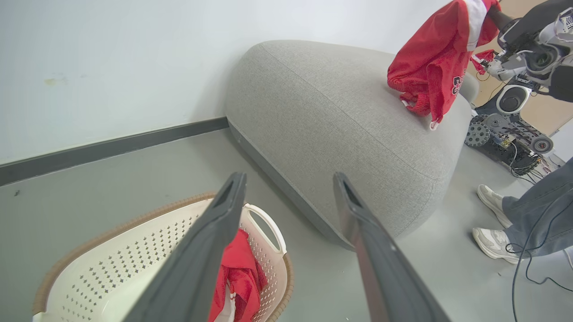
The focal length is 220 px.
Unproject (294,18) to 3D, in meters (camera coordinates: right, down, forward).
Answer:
(0.021, -0.426, 0.596)

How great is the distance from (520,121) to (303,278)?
104.14 inches

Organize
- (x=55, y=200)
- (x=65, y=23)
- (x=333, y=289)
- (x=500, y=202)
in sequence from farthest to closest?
(x=500, y=202), (x=333, y=289), (x=55, y=200), (x=65, y=23)

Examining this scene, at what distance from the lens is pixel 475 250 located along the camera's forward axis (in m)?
0.86

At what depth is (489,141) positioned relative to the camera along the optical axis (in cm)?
197.1

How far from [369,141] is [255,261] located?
1.023ft

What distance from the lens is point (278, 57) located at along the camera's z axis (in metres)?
0.49

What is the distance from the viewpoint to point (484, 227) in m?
1.02

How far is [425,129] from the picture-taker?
1.480 feet

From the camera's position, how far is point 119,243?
1.013 ft

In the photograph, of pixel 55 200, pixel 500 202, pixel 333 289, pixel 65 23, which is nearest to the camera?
pixel 65 23

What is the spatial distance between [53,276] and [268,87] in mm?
457

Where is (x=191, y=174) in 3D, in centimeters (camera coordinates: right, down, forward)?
(-25.6, 0.8, 58.3)

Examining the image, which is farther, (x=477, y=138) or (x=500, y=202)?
(x=477, y=138)

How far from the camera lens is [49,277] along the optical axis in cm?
23.0

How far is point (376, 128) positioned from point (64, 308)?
1.745 feet

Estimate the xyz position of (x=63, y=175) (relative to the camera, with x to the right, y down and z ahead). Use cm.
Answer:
(-48.2, 0.8, 44.9)

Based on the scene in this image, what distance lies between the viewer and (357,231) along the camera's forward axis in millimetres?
90

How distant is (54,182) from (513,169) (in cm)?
293.7

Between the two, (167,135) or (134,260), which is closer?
(134,260)

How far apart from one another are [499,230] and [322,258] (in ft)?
2.85

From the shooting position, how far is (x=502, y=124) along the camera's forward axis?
1.96m

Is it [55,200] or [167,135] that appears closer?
[55,200]
